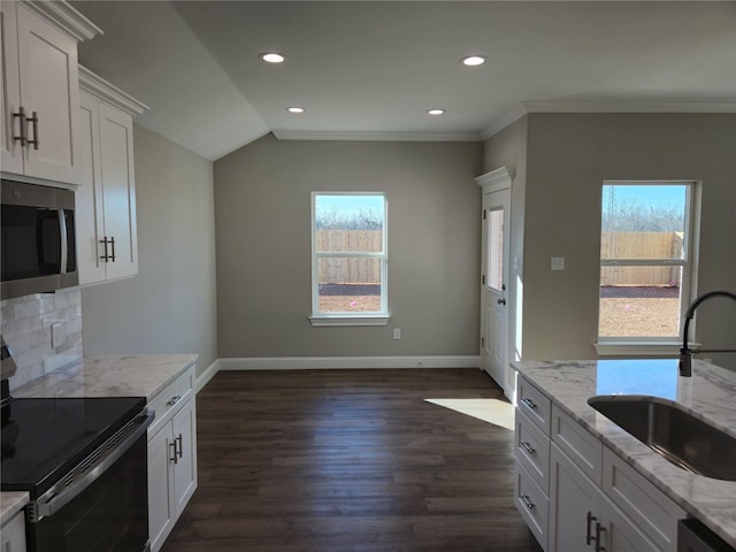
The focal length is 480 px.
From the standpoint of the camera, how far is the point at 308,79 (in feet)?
11.1

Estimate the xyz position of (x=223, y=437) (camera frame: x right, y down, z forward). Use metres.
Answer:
(-1.10, 1.23, 3.63)

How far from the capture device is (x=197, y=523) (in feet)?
8.39

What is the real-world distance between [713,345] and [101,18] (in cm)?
504

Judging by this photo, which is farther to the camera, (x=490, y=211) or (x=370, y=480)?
(x=490, y=211)

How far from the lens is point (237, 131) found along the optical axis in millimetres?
4605

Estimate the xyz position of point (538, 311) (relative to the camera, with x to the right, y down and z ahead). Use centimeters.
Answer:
(147, 30, 411)

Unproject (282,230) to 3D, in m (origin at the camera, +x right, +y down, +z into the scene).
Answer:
(-0.96, -0.51, 5.37)

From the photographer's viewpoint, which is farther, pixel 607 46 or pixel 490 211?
pixel 490 211

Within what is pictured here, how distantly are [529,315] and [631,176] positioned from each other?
1.46 m

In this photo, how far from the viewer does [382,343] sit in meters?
5.50

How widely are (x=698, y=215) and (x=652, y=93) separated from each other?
1181 mm

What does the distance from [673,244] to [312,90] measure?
11.1 ft

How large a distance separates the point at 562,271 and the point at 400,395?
1.86 metres

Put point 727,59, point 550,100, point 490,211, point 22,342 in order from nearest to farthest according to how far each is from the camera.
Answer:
point 22,342, point 727,59, point 550,100, point 490,211

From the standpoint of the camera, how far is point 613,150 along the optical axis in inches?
159

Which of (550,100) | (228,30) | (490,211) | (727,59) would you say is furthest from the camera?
(490,211)

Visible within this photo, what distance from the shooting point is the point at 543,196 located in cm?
402

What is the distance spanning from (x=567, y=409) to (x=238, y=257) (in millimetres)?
4255

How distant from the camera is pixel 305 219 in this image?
537 cm

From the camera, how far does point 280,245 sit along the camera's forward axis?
539cm

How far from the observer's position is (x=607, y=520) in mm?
1589

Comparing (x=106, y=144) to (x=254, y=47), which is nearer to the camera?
(x=106, y=144)
